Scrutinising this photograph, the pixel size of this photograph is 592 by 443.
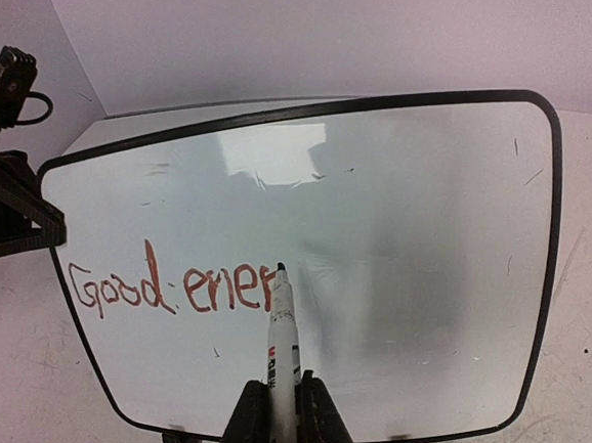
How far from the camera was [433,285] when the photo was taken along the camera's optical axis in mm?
163

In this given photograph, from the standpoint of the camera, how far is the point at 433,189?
0.151 metres

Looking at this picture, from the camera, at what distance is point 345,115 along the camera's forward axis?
0.148 metres

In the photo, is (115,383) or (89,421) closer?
(115,383)

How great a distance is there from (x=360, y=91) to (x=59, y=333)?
0.603 m

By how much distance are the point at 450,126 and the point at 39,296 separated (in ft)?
1.641

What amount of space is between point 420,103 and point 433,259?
72 mm

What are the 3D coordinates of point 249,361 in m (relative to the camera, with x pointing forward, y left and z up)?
(0.191, 0.026, -0.081)

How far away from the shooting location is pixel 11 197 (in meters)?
0.169

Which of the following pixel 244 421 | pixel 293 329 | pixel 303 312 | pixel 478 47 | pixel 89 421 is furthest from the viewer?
pixel 478 47

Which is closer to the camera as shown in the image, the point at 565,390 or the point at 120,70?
the point at 565,390

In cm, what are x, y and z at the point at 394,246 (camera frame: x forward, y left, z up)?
(16.1, -4.6, -1.1)

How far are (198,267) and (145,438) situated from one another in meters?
0.191

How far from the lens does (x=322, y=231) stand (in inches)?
6.47

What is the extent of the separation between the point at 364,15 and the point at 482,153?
0.461m

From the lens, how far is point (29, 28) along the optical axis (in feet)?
1.805

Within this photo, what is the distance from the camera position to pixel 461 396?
178 millimetres

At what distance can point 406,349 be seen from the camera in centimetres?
17.4

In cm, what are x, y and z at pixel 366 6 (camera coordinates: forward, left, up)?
(48.0, -11.3, 33.8)

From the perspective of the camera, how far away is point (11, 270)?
0.434m

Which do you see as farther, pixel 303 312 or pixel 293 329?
pixel 303 312

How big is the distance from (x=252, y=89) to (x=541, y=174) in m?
0.618

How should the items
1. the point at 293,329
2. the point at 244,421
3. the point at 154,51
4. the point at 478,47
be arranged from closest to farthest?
the point at 244,421 → the point at 293,329 → the point at 478,47 → the point at 154,51
